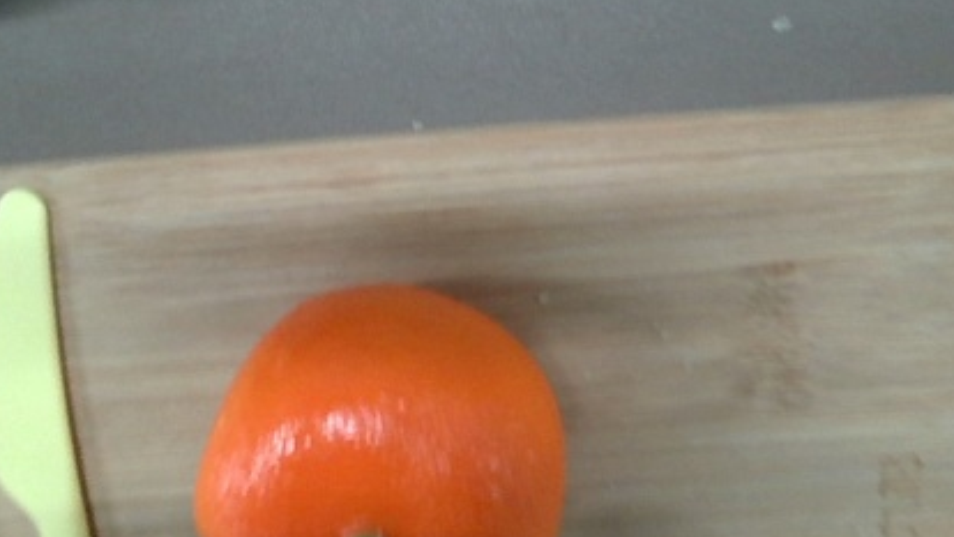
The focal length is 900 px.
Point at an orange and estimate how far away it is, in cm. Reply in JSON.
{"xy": [379, 496], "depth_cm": 15.4}
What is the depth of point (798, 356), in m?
0.210
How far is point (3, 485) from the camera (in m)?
0.216
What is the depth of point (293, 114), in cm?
21.4
